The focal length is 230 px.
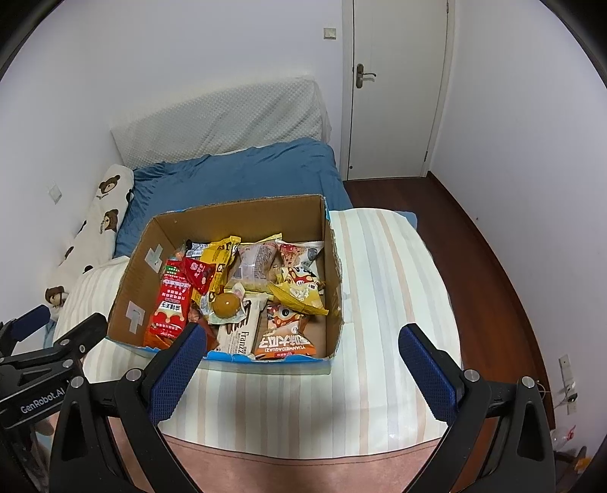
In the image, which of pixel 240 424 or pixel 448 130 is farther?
pixel 448 130

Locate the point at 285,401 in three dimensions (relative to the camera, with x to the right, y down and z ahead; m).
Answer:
(-0.025, 0.204, 0.291)

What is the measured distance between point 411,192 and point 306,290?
1.879 metres

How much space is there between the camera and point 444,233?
1.518 m

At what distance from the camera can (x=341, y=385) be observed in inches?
11.58

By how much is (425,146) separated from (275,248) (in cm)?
193.8

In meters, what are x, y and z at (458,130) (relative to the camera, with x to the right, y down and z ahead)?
(1.220, -1.014, 1.317)

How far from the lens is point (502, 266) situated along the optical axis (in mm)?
1215

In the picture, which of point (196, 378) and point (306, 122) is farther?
point (306, 122)

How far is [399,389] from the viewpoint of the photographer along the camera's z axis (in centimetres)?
27.9

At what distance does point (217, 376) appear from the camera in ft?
1.041

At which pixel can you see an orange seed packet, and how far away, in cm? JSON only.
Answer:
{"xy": [284, 337], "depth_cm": 30.8}

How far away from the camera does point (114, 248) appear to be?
994 mm

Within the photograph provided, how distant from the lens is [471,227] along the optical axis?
1505 millimetres

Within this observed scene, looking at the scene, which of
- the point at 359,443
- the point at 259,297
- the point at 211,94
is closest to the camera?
the point at 359,443

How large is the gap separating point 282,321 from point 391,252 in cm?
23.4

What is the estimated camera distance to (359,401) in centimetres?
27.7

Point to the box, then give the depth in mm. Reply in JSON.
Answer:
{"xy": [333, 266], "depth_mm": 310}

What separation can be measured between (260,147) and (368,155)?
0.875 m
